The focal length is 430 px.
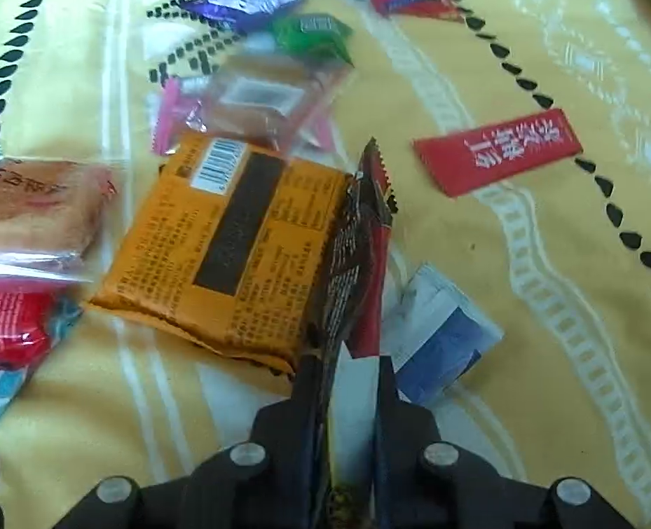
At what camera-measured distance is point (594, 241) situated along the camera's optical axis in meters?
0.20

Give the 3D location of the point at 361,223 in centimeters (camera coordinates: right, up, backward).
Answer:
(1.0, 1.2, -12.2)

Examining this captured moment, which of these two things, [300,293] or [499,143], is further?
[499,143]

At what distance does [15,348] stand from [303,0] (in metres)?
0.25

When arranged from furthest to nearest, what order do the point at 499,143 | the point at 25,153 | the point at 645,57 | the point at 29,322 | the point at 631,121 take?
the point at 645,57, the point at 631,121, the point at 499,143, the point at 25,153, the point at 29,322

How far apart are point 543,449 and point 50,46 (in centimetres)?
32.1

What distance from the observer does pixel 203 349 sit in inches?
5.32

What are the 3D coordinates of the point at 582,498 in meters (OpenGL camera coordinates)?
(0.046, -0.042, -0.059)

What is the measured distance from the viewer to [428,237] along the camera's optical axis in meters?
0.17

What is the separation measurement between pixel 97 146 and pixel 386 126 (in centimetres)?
13.8

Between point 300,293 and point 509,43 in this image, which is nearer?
point 300,293

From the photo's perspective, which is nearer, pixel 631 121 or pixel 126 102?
pixel 126 102

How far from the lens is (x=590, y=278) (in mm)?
181

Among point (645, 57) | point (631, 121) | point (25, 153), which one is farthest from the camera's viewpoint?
point (645, 57)

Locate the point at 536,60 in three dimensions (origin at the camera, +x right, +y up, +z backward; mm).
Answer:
(158, 155, -270)

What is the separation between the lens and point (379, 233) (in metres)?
0.12

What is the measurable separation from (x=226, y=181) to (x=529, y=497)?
135mm

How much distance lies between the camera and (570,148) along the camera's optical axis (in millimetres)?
226

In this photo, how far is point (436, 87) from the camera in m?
0.23

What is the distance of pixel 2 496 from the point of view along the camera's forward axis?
0.301 feet

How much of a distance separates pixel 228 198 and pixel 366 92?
0.11 m

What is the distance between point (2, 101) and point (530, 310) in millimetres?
283

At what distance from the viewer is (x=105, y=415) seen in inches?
4.66
